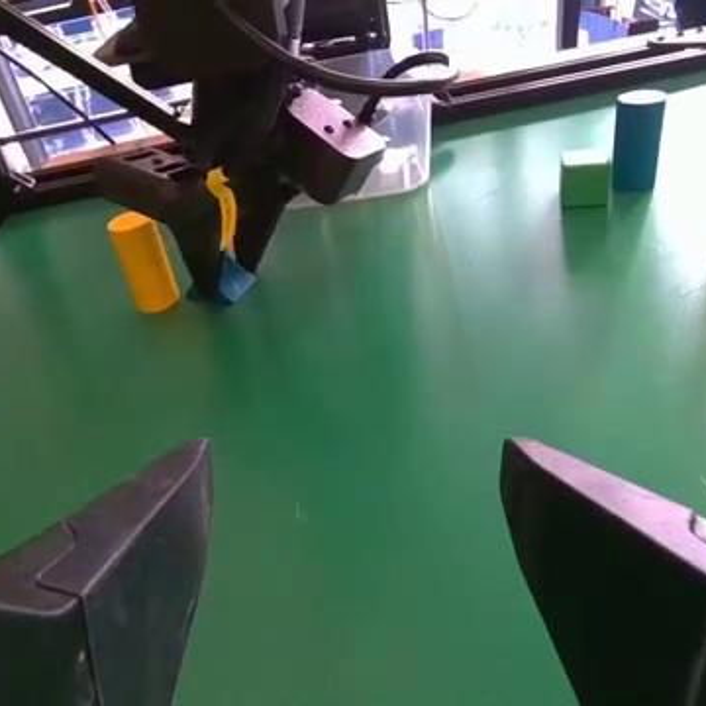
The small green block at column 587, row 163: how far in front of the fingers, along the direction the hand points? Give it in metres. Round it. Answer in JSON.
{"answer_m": 0.36}

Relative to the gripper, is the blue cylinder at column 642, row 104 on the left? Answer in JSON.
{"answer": false}

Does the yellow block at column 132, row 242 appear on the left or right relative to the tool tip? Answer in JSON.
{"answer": "left"}

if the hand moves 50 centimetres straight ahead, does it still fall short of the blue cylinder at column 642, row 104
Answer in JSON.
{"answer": false}

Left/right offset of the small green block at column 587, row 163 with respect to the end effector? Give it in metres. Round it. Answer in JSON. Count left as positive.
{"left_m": -0.18}

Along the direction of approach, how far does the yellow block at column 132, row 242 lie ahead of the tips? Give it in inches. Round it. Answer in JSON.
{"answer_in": 12}

